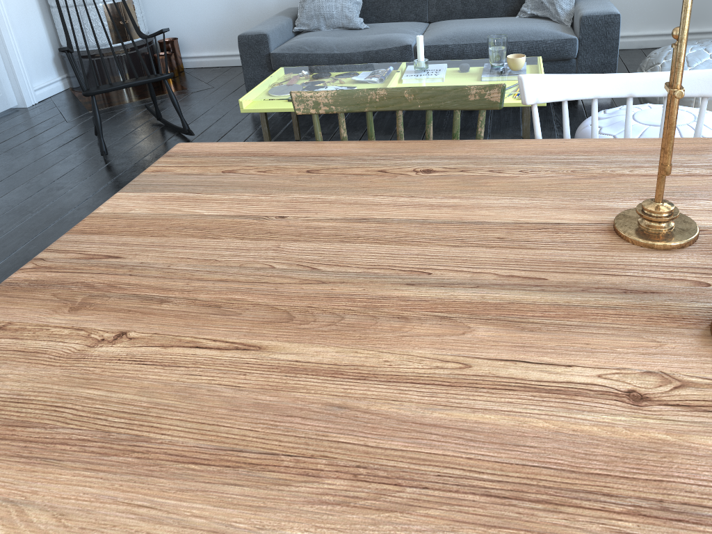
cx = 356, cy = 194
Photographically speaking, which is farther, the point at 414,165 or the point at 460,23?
the point at 460,23

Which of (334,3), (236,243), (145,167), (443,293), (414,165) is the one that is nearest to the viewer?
(443,293)

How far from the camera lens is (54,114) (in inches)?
178

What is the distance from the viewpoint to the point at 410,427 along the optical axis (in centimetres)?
61

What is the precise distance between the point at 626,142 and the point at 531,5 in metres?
3.15

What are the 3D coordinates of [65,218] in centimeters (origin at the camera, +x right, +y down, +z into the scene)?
(-135, 11, 285)

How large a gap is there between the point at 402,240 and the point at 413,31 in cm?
339

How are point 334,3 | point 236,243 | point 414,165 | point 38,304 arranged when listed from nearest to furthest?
point 38,304 → point 236,243 → point 414,165 → point 334,3

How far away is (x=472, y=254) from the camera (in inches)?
35.1

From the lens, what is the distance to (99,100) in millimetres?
4753

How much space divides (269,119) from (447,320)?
326cm

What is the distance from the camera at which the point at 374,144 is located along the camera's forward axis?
1313 millimetres

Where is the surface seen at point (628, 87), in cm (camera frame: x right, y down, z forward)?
(57, -22, 128)

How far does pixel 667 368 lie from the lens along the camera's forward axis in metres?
0.65

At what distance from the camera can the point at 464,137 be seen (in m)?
3.28

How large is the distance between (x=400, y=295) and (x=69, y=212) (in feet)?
8.31

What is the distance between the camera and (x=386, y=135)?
135 inches

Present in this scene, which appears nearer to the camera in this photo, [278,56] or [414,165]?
[414,165]

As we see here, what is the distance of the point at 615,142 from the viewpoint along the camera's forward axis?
1195mm

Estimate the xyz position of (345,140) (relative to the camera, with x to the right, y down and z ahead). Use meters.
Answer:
(-0.02, -0.12, 1.39)

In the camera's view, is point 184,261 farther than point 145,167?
No

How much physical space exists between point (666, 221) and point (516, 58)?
7.16 feet

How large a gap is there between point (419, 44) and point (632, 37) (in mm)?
2353
